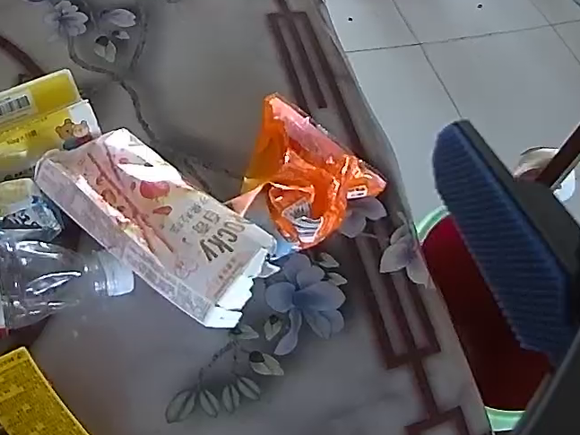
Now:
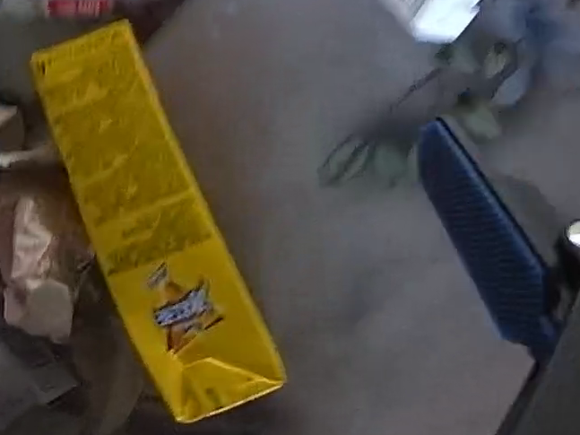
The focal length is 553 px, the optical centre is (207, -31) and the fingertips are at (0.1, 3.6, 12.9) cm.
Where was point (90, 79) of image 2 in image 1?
[10, 382]
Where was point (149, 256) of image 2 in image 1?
out of view
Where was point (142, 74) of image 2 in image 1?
[41, 376]
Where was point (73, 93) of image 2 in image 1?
[1, 391]
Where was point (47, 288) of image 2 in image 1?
out of view
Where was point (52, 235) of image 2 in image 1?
out of view
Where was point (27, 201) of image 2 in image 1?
out of view
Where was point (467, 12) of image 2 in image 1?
[236, 312]
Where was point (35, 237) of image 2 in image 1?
out of view
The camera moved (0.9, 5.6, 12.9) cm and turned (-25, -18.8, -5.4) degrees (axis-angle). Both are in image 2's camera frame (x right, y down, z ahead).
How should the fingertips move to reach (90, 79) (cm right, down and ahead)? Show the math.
Same point in image 1: (10, 382)
Lens distortion: too large to triangulate
Depth ≈ 17.7 cm
Right of the camera ≈ -3.9 cm
Down from the camera ≈ 3.6 cm
From the fingertips = (right, down, depth) - fingertips = (-3.9, 3.6, 17.7) - (0.1, 3.6, 12.9) = (-4.0, 0.0, 4.8) cm
Between the fingers? no
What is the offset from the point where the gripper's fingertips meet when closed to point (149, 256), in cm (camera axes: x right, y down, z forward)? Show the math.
Same point in image 1: out of view, so can't triangulate
Depth ≈ 14.5 cm
Right of the camera ≈ -1.7 cm
Down from the camera ≈ 8.4 cm
From the fingertips = (right, down, depth) - fingertips = (-1.7, 8.4, 14.5) - (0.1, 3.6, 12.9) = (-1.8, 4.8, 1.6) cm
Between the fingers? no
